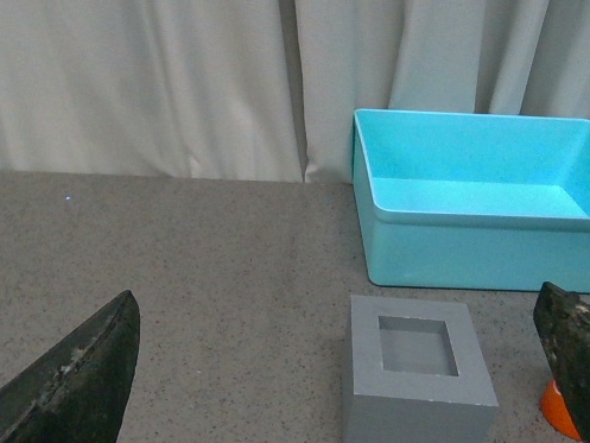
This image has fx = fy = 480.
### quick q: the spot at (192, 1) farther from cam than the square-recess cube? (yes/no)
Yes

